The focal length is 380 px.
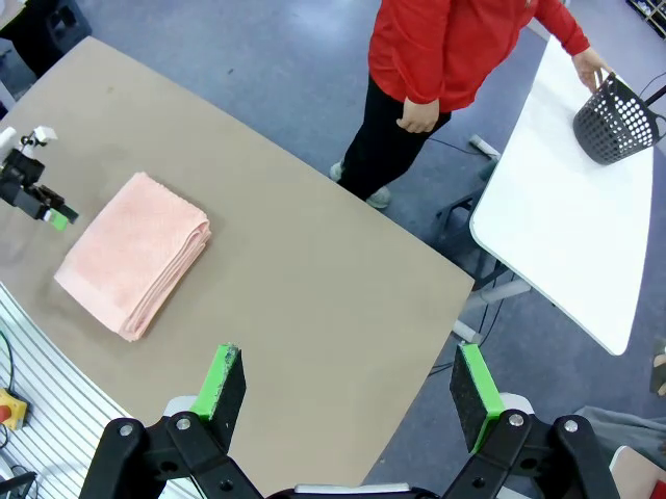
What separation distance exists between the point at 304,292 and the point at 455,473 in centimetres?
136.0

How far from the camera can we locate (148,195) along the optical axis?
623mm

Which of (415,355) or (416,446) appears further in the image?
(416,446)

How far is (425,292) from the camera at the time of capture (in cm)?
73.4

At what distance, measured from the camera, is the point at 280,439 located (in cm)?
61.0

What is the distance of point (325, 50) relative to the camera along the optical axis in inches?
78.14

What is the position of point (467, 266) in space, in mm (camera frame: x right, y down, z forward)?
(631, 49, 1710)

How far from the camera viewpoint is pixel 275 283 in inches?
27.01

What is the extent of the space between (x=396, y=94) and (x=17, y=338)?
43.67 inches

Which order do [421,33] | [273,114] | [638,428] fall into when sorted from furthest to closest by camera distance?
[273,114]
[638,428]
[421,33]

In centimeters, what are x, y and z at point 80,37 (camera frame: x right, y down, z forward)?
(-160.1, -137.9, 168.8)

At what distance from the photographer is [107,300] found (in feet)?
1.84

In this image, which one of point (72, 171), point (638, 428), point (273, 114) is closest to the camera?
point (72, 171)

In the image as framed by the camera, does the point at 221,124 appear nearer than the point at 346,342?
No

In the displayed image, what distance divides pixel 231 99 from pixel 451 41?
4.664 ft

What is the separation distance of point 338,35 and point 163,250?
1996 mm

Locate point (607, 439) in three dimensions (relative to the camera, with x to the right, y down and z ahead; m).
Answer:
(1.238, 0.831, 1.236)

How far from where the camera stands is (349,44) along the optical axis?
80.07 inches

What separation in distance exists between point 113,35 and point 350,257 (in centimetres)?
228.6

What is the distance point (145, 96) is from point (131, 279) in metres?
0.45

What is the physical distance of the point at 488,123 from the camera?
2060 mm

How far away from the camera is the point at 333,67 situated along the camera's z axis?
6.415ft

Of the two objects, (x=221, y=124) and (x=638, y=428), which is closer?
(x=221, y=124)
